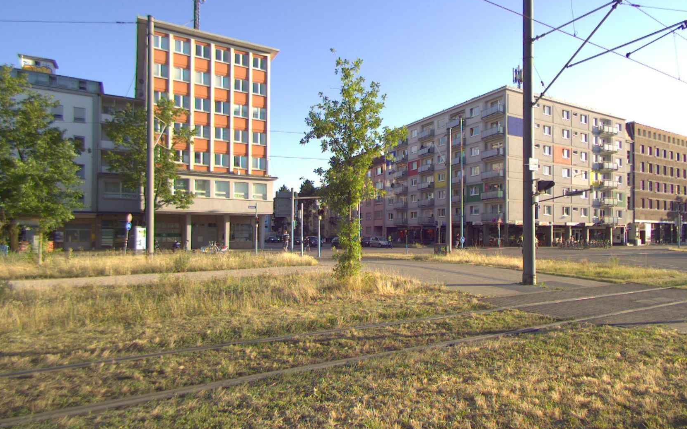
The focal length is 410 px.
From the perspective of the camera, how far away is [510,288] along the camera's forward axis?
10.2 meters

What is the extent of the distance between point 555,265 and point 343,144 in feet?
32.8

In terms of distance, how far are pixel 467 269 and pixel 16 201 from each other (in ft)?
52.4

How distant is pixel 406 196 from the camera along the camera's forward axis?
242ft

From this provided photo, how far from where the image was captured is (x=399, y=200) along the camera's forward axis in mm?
73957

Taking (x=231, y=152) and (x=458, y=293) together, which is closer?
(x=458, y=293)

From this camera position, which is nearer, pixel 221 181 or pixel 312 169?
pixel 312 169

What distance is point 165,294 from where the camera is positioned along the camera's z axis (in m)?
10.0

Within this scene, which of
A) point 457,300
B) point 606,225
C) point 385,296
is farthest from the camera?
point 606,225

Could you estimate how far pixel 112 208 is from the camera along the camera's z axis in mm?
47074

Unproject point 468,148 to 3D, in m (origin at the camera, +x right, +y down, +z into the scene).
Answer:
(18.65, -9.45, 60.24)

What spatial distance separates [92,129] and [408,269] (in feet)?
148

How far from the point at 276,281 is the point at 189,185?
36.2m

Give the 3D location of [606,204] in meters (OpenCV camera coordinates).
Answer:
(43.54, -1.55, 65.21)

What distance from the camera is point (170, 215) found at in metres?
49.7

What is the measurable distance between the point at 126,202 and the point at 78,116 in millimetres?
9949

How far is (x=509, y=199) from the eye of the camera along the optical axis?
5430 cm

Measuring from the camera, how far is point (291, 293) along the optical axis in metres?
9.47

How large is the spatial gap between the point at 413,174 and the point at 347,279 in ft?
210

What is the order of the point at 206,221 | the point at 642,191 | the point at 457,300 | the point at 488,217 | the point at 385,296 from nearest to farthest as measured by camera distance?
1. the point at 457,300
2. the point at 385,296
3. the point at 206,221
4. the point at 488,217
5. the point at 642,191

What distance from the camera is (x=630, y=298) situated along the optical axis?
29.3ft

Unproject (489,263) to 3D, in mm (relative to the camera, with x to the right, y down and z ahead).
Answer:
(6134, 1972, 16774)

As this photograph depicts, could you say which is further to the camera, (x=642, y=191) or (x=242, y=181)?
(x=642, y=191)
